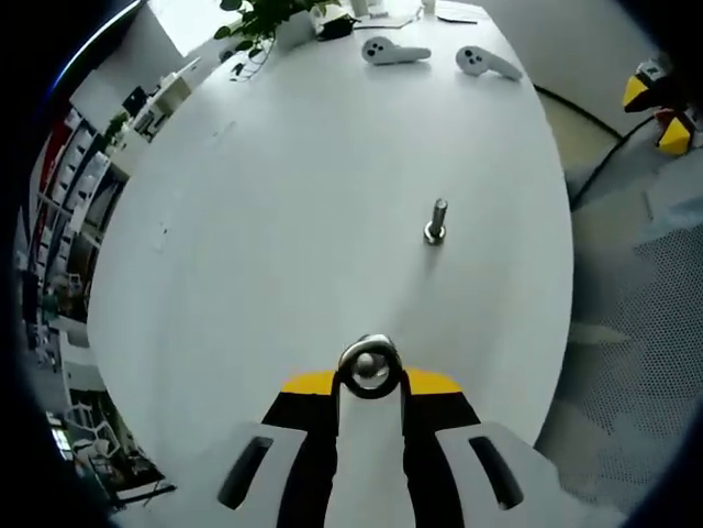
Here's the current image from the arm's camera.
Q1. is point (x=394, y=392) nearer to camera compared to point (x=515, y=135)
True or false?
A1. True

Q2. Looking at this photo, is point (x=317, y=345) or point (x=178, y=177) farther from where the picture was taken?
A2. point (x=178, y=177)

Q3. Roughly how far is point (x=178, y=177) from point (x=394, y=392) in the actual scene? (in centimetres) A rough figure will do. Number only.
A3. 53

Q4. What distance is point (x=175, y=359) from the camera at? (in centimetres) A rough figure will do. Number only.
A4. 23

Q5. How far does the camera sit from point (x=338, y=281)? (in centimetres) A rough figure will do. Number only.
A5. 22

